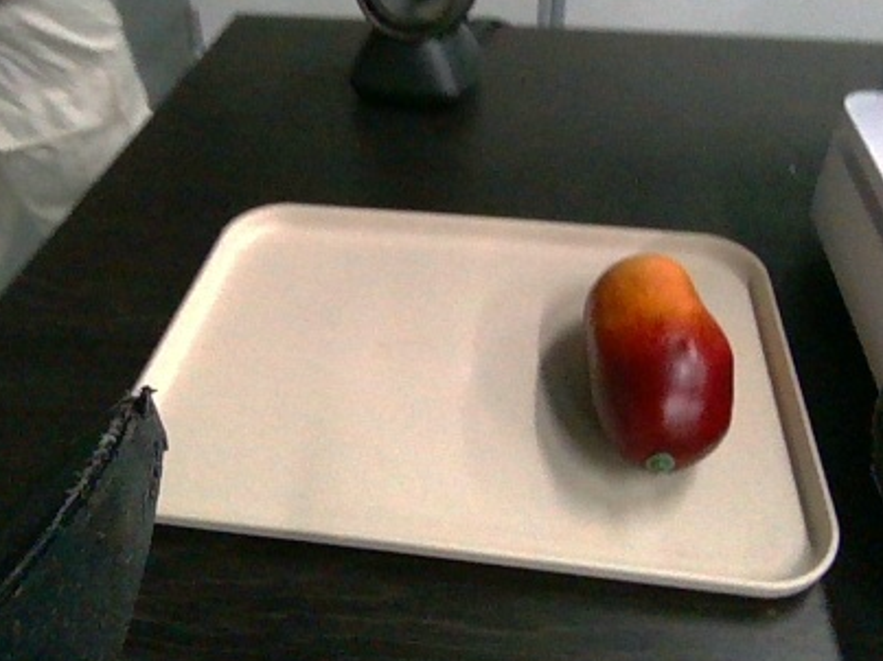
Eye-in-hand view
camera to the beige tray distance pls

43.0 cm

